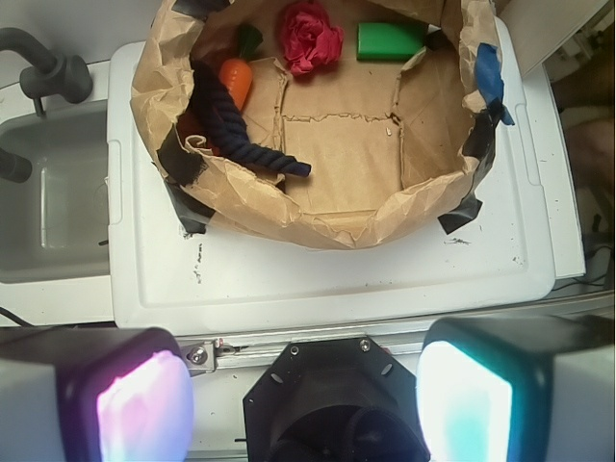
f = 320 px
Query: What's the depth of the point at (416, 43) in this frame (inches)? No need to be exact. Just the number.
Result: 11
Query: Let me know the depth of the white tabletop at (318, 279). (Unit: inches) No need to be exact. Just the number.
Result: 11
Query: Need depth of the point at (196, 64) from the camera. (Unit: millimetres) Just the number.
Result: 267
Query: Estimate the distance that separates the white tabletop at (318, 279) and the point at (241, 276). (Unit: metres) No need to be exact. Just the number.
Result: 0.07
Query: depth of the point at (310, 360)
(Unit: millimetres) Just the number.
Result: 265
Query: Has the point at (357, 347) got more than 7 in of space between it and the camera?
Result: Yes
